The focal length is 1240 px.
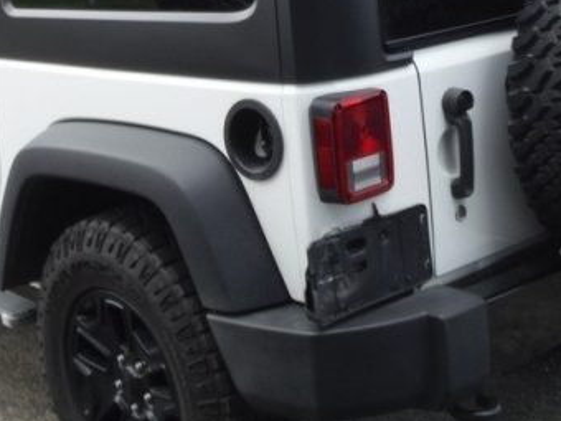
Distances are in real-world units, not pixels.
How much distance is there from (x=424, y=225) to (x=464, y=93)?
0.33m

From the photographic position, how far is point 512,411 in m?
4.10

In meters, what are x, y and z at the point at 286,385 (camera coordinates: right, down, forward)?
(0.01, 0.38, 2.77)

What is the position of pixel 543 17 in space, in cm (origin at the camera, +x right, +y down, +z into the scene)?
(62, -45, 289)

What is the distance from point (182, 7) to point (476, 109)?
2.49 ft

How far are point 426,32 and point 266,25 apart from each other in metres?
0.41

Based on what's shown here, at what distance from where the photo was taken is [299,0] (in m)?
2.70

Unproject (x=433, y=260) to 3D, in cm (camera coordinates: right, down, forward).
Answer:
(36, 12, 298)

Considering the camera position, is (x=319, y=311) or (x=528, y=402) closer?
(x=319, y=311)

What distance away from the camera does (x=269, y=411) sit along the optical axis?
284cm

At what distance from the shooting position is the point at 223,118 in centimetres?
289

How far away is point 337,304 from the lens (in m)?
2.77

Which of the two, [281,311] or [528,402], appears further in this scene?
[528,402]

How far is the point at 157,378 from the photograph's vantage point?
3.21 metres

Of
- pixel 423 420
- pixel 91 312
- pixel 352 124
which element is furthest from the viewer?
pixel 423 420

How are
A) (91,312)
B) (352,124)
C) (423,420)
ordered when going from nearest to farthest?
(352,124) → (91,312) → (423,420)

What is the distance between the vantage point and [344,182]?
272 cm

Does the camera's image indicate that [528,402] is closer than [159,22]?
No

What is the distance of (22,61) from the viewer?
3.55 metres

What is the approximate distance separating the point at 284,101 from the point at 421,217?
450 mm

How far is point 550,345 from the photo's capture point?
331cm

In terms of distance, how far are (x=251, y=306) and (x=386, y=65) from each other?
628mm

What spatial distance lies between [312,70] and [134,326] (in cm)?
90
